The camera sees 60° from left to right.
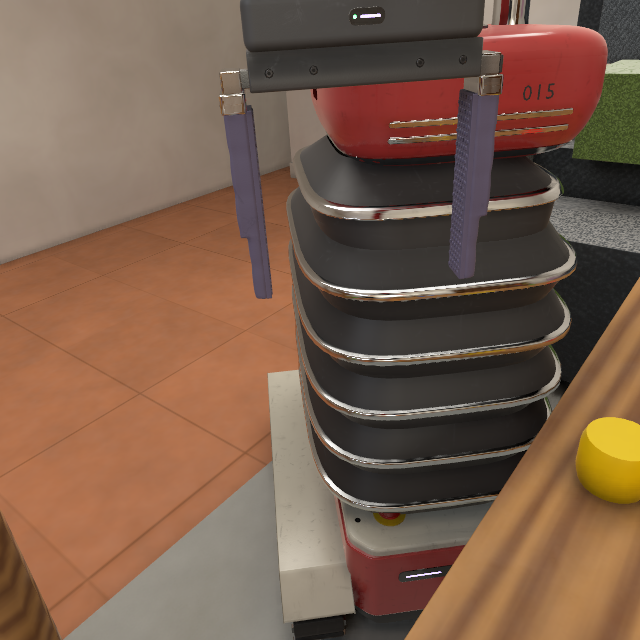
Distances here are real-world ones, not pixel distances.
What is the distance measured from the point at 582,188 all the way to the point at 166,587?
1.283 metres

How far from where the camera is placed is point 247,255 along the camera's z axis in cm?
230.0

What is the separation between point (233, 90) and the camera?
0.308 metres

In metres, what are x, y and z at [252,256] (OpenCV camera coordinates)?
(-0.043, -0.041, 0.356)

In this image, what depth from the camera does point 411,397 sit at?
69.3cm

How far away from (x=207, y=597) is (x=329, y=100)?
80.1cm

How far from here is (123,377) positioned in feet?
5.101

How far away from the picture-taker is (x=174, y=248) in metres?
2.418

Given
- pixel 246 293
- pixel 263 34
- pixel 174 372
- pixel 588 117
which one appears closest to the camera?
pixel 263 34

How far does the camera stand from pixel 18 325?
6.120 ft

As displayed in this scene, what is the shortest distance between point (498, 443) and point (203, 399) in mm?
889

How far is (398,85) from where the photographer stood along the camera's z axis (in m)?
0.590

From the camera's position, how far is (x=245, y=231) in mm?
347

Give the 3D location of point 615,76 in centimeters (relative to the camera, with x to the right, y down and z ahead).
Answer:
(61.6, -50.8, 115.4)

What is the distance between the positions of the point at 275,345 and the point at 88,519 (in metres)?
0.718

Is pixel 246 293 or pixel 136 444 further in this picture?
pixel 246 293

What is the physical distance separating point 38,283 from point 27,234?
384 millimetres

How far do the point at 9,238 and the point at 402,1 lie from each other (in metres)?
2.494

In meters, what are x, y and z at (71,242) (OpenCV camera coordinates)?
(-1.150, -0.359, 2.560)

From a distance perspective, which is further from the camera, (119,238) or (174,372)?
(119,238)

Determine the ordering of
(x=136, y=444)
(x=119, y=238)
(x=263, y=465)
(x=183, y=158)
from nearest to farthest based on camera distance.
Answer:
(x=263, y=465)
(x=136, y=444)
(x=119, y=238)
(x=183, y=158)

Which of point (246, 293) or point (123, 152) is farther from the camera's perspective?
point (123, 152)

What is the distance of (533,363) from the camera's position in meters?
0.717
